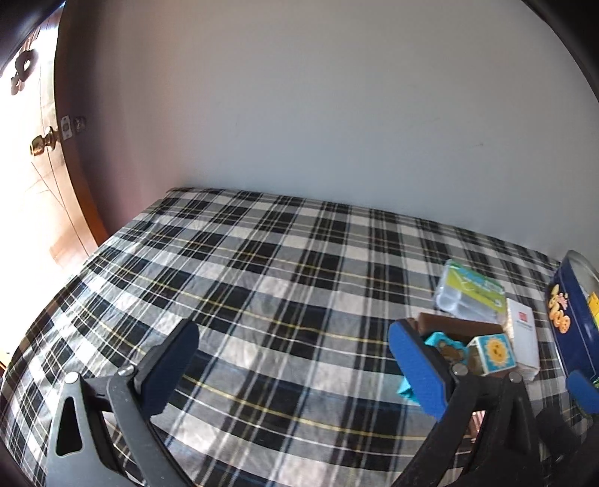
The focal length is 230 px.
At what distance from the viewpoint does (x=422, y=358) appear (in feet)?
0.243

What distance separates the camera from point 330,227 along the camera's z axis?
278 millimetres

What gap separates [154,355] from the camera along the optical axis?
0.227 feet

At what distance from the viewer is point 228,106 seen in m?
0.287

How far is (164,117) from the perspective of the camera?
1.047 ft

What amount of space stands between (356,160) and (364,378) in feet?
0.883

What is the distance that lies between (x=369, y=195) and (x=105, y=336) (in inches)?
14.44

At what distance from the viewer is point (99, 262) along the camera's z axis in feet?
0.742

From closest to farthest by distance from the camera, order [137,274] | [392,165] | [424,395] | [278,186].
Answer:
[424,395] < [137,274] < [392,165] < [278,186]

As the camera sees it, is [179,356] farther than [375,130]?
No

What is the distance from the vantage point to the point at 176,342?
8.1 cm

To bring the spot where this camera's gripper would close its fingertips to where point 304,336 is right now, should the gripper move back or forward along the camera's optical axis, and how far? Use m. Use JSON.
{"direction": "forward", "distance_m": 0.033}

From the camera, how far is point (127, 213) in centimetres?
50.5

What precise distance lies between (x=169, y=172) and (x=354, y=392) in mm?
466

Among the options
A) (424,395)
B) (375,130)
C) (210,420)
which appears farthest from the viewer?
(375,130)

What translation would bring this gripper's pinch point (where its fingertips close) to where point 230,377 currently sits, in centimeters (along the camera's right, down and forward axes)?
(-4.2, 4.7, 0.6)

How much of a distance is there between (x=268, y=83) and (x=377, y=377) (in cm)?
35.8

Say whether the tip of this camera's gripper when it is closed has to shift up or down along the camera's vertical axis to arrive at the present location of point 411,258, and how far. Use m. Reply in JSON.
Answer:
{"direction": "up", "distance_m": 0.032}

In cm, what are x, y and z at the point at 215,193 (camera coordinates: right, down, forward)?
(-12.9, -10.4, 35.5)

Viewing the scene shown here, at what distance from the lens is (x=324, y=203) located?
0.328 m

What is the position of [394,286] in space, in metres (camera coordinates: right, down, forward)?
(0.096, 0.028, 0.202)

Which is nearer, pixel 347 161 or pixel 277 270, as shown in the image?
pixel 277 270

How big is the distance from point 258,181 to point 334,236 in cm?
16.7

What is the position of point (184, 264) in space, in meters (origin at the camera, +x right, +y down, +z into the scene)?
(-0.116, 0.008, 0.226)

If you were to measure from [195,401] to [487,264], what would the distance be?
349 mm

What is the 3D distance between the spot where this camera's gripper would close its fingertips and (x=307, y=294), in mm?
67

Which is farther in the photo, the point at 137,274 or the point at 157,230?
the point at 157,230
